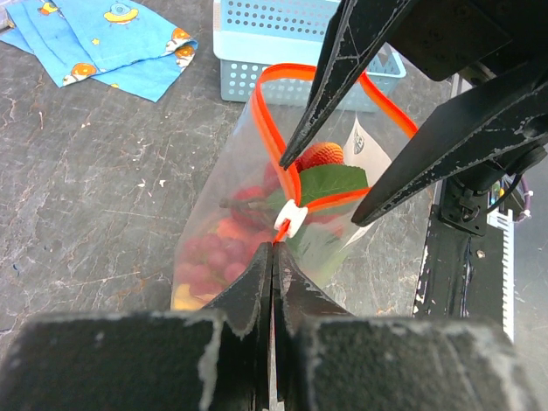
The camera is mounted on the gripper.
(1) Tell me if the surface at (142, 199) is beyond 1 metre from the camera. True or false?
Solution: False.
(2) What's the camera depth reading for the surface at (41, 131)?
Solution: 0.447 metres.
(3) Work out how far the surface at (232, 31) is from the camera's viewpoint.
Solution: 0.636 metres.
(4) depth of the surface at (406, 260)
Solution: 0.444 metres.
